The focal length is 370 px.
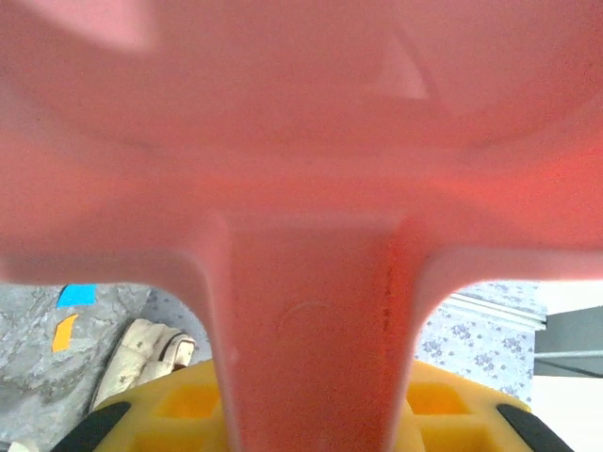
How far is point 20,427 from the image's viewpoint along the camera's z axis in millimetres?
515

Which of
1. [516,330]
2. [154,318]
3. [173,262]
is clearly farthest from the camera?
[516,330]

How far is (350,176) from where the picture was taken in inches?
2.40

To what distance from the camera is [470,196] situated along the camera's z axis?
0.057 m

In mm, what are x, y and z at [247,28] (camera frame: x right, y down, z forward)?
(-10, -34, 63)

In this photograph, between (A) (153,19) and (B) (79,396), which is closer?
(A) (153,19)

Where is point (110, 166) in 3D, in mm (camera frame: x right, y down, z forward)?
(-34, -10, 63)

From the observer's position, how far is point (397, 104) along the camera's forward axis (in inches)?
2.58

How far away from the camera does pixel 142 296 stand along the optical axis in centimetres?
80.1

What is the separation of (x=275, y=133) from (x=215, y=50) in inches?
0.69

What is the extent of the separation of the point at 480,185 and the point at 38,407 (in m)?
0.699

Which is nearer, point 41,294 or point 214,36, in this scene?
point 214,36

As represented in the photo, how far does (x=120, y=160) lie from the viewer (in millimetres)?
64

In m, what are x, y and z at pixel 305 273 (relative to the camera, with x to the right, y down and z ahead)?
(0.000, 0.006, 0.051)

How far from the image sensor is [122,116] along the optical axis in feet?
0.216

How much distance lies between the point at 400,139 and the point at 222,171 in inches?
1.26

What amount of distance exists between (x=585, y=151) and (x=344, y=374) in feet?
0.178

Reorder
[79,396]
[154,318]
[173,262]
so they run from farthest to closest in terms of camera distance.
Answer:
[154,318], [79,396], [173,262]

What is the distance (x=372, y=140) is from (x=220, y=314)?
39 millimetres

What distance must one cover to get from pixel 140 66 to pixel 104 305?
2.273ft

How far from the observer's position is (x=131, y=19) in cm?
6.2

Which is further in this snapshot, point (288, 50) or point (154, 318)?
point (154, 318)

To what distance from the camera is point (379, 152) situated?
2.60 inches
